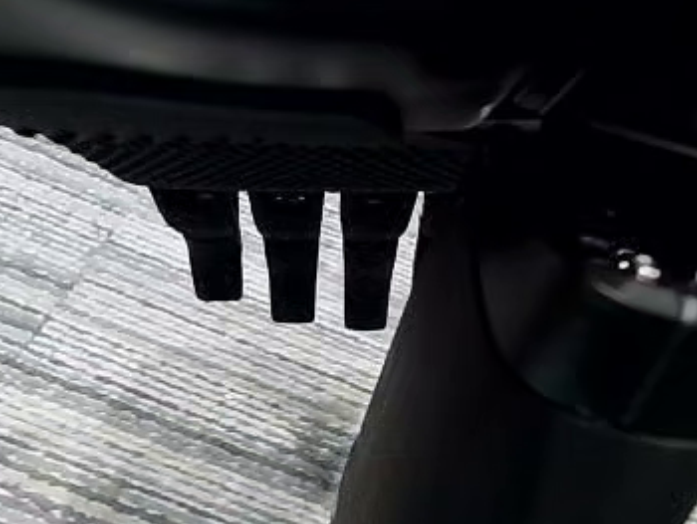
What's the z-distance of the spot at pixel x=233, y=140 from the camera, in centimetres? -> 6.6 centimeters.
The spot at pixel x=522, y=94 is how far from the camera, in centimetres? -> 5.6 centimeters.
Is the gap between the camera and the spot at pixel x=150, y=116 smaller than 8 centimeters? Write 1 for yes and 0 for no. -> 1
From this vantage point, how far off is the spot at pixel x=24, y=309, in centimetres? -> 23.6 centimeters.
How far from the camera would you say the spot at pixel x=186, y=186 is, in centimetres? -> 8.8 centimeters.
Could you check which is nearer to the camera, the spot at pixel x=441, y=204 or the spot at pixel x=18, y=405? -> The spot at pixel x=441, y=204.
